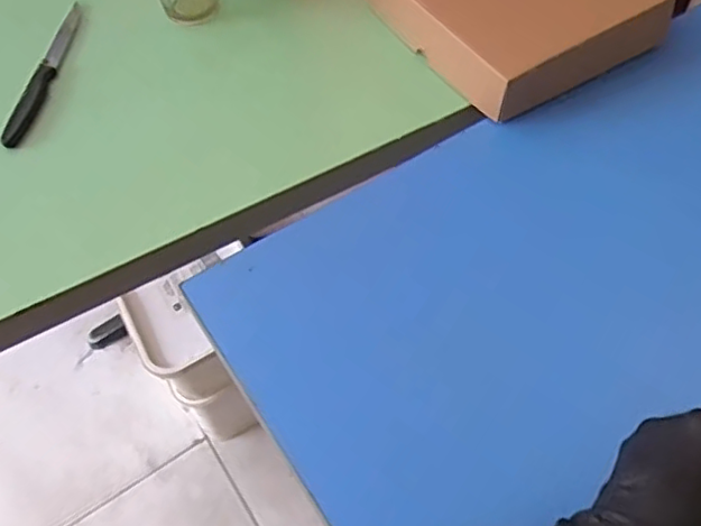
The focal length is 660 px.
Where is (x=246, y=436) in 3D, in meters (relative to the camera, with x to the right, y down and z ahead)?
(-0.181, 0.300, 1.180)

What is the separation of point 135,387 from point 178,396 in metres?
0.236

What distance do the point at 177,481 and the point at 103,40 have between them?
77.7 centimetres

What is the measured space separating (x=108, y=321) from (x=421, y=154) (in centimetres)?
87.6

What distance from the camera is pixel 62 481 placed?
1134mm

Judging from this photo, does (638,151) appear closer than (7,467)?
Yes

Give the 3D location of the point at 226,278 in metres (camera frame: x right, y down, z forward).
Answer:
(-0.097, 0.011, 0.521)

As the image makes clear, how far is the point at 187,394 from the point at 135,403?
225mm

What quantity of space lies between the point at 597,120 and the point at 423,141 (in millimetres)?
176

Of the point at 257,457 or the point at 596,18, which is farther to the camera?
the point at 257,457

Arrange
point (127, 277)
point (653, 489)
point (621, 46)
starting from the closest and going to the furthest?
point (653, 489)
point (127, 277)
point (621, 46)

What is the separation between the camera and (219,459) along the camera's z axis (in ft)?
3.852

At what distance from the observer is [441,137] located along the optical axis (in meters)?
0.603

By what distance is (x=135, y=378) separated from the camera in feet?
4.138

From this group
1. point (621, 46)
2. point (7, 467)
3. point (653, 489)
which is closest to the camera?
point (653, 489)

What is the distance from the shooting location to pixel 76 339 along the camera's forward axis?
1.251 m

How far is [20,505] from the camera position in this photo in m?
1.113

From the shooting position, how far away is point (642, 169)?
0.625 meters

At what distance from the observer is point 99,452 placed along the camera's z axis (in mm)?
1162

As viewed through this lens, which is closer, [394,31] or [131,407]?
[394,31]

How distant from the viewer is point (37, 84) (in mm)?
651

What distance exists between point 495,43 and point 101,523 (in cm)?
97.6

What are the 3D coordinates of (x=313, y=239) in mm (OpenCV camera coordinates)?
(-31, -21, 555)
